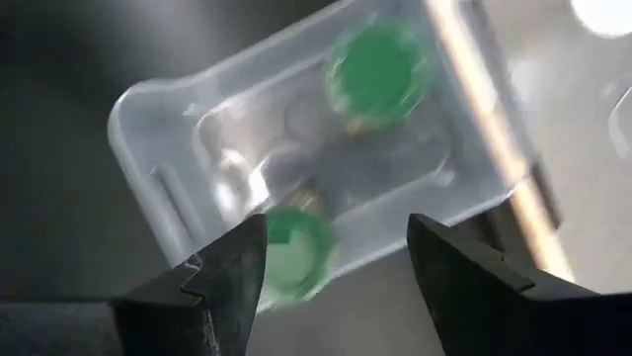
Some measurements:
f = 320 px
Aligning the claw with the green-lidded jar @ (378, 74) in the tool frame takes 0.6 inches right and 1.9 inches up.
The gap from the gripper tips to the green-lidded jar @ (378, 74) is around 2.6 inches.
